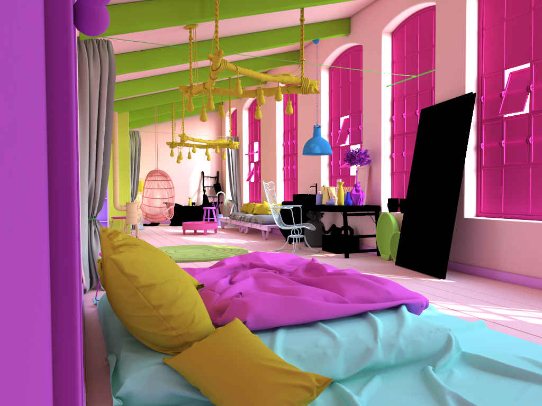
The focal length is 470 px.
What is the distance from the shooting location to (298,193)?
1045 cm

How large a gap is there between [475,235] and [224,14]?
13.1 feet

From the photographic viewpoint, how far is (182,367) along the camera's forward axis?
222 cm

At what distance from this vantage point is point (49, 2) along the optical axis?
0.42m

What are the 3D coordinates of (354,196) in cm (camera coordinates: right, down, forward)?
(134, -19, 756)

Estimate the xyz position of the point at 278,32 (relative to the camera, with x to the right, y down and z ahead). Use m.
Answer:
(0.13, -2.93, 7.81)

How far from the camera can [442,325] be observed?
9.63 ft

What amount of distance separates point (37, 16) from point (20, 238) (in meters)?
0.21

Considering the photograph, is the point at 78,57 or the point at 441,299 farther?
the point at 78,57

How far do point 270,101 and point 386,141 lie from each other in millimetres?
4983

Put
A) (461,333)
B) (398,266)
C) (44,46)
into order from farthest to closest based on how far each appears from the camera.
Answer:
(398,266)
(461,333)
(44,46)

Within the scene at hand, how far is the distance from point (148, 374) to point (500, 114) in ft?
16.4

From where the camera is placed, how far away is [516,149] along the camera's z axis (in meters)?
5.44

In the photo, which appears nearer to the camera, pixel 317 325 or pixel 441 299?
pixel 317 325

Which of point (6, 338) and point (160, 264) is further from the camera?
point (160, 264)

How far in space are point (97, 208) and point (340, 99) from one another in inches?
218

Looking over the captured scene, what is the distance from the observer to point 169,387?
220 cm

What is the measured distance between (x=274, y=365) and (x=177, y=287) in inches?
25.8

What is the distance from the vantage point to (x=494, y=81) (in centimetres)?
572

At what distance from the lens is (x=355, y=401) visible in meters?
2.17

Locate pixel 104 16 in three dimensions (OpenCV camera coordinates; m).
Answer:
(-0.19, -0.22, 0.54)

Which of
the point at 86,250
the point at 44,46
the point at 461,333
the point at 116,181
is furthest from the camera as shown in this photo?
the point at 116,181

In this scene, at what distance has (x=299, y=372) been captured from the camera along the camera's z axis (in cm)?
211
